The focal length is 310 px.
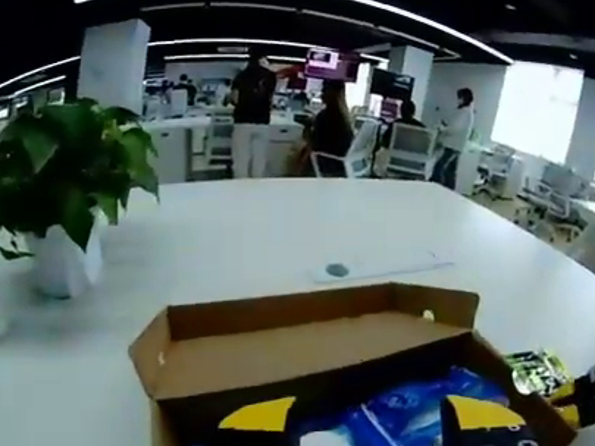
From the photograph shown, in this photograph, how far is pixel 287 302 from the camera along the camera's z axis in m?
0.36

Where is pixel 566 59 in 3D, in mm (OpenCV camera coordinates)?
(4106, -3016, 3139)

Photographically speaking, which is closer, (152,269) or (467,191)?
(152,269)

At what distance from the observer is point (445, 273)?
1.696 feet

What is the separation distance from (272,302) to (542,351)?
393 millimetres

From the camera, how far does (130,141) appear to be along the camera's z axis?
1.357ft

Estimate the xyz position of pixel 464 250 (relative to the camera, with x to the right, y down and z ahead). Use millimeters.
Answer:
(368, 55, 612)

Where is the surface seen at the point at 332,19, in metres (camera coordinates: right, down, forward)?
(0.400, -3.880, 4.960)

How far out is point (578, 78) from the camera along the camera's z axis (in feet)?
9.97

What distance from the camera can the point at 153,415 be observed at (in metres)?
0.17

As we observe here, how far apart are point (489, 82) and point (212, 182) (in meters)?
6.06

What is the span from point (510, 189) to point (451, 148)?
138.7 centimetres

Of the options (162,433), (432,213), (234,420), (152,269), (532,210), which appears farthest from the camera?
(532,210)

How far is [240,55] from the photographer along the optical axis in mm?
5995

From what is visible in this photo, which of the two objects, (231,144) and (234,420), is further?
(231,144)

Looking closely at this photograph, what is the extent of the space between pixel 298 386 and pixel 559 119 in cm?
558.2

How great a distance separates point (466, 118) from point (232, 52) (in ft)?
16.65

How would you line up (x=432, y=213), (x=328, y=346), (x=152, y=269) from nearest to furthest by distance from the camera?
(x=328, y=346) < (x=152, y=269) < (x=432, y=213)

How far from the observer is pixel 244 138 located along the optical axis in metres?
2.78

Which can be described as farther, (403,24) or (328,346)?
(403,24)

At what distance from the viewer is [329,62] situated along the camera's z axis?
3113 mm

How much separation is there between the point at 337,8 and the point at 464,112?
10.521 feet

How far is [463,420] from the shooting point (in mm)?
67
